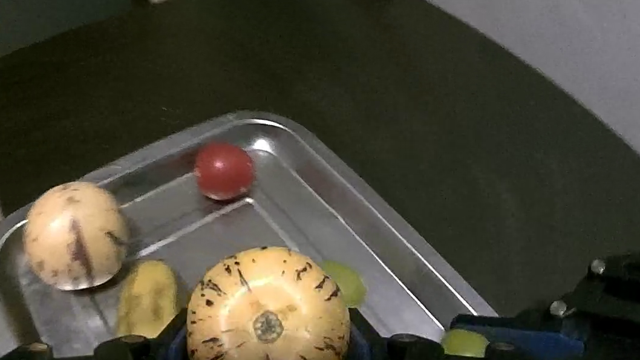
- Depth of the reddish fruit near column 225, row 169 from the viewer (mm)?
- 233 mm
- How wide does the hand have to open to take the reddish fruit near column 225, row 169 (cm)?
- 3.1 cm
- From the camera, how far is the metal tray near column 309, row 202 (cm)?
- 25.5 cm
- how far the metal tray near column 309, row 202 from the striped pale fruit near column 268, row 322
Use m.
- 0.136 m
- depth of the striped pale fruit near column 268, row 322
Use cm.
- 12.6 cm
